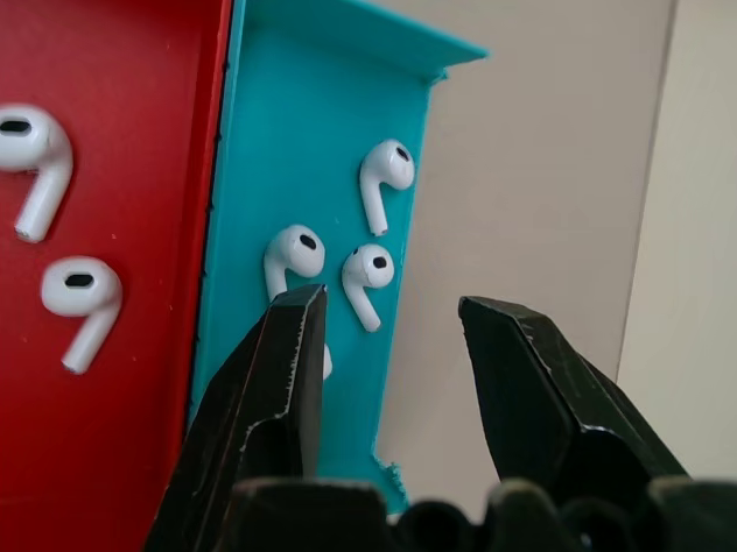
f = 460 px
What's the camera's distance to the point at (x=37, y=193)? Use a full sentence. The camera is separated from the point at (x=37, y=193) by 11.4 cm.
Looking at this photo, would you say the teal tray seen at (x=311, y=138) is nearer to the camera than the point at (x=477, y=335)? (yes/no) No
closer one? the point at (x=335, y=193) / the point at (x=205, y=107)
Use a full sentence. The point at (x=335, y=193) and the point at (x=205, y=107) differ in depth, and the closer of them is the point at (x=205, y=107).
